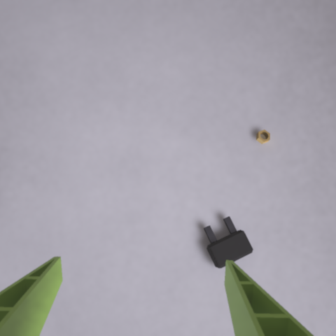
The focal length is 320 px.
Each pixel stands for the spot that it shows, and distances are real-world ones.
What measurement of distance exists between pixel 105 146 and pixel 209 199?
12.0cm

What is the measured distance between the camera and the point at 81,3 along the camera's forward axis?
37.9cm

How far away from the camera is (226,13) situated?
15.74 inches

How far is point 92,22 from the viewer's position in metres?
0.373

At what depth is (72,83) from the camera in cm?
34.7

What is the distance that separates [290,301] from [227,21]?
323mm

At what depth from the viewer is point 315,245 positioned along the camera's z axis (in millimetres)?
326

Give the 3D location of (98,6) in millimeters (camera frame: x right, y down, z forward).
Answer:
(-83, -193, 381)

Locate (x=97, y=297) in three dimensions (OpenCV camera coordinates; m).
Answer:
(-0.063, 0.116, 0.287)

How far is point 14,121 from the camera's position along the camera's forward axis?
326 mm

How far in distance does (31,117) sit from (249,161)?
0.232m

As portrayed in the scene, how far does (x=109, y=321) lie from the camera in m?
0.283

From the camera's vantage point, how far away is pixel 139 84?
1.168 feet

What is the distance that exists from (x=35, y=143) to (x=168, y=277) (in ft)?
0.611

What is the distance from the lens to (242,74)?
1.234 ft

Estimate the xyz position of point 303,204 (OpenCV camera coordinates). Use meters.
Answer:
(0.141, 0.038, 0.337)

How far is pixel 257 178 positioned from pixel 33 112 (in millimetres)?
244

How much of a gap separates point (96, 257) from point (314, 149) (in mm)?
258
